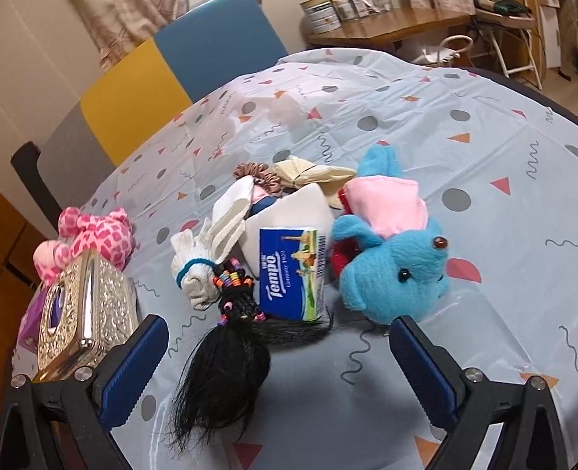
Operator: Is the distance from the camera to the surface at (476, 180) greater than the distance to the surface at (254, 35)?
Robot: no
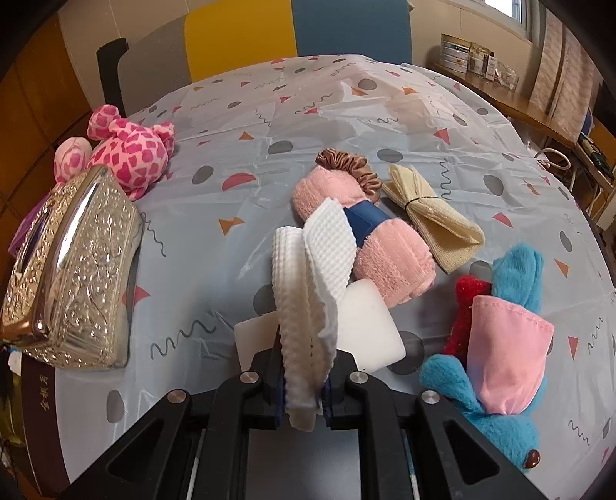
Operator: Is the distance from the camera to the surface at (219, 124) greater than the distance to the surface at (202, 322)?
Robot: yes
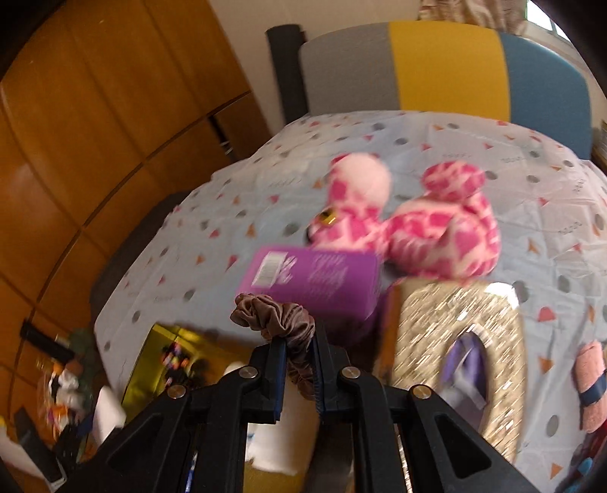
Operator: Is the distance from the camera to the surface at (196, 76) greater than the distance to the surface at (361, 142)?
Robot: yes
